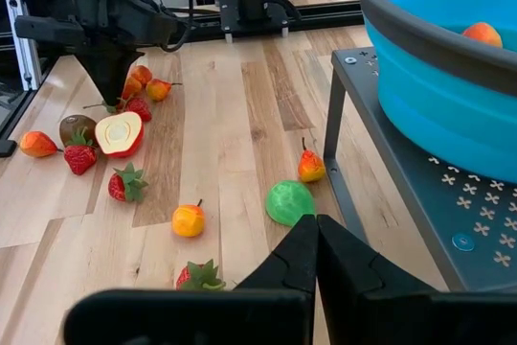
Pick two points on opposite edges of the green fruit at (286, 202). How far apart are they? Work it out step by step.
Physical span ~ 4.8 cm
Endpoints: (267, 213), (309, 191)
Span in the image = sqrt((309 - 267)**2 + (213 - 191)**2) = 47 px
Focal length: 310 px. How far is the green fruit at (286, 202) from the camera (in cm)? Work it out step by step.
Distance = focal length * physical span / span in the image = 310 * 4.8 / 47 = 31.7 cm
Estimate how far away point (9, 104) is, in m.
0.465
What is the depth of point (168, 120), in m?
0.432
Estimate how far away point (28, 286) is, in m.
0.275
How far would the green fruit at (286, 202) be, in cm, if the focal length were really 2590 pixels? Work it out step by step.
Distance = focal length * physical span / span in the image = 2590 * 4.8 / 47 = 264.5 cm
